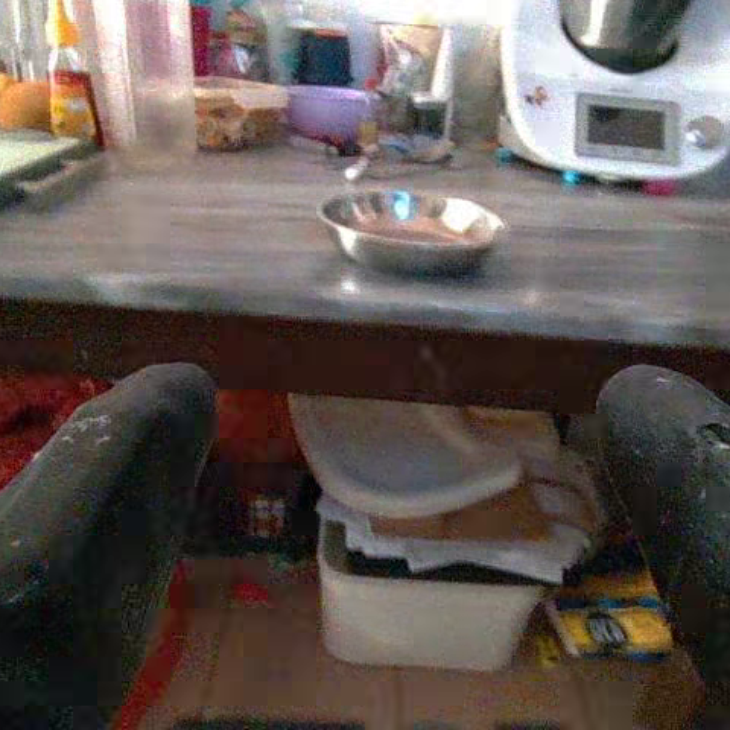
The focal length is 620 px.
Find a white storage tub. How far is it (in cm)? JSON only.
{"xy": [393, 622], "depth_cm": 84.1}
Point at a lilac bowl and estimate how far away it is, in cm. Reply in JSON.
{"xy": [326, 113], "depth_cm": 77.0}
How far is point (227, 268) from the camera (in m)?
0.401
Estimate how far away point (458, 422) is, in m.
0.948
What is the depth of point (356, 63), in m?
0.892
